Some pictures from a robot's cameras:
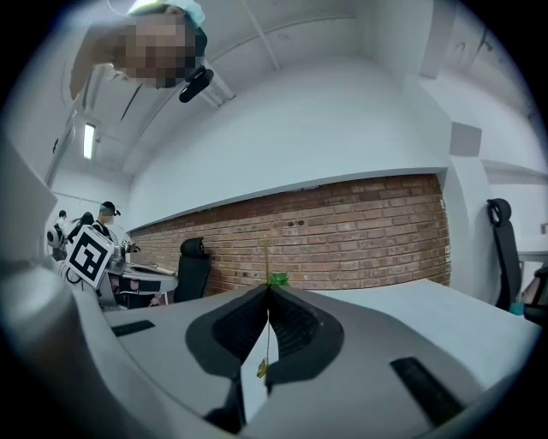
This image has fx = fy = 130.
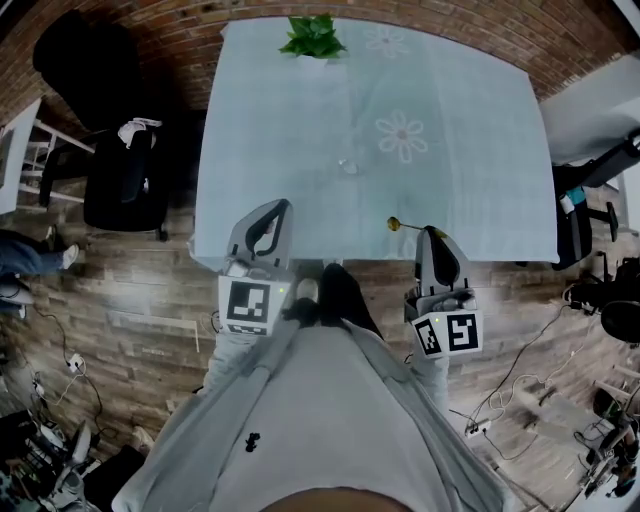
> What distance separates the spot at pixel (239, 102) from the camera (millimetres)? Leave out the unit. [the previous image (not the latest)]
1122
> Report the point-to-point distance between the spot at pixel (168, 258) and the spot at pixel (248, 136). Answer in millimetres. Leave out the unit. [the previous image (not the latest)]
1733
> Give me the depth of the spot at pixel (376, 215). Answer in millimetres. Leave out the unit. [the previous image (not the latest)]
668
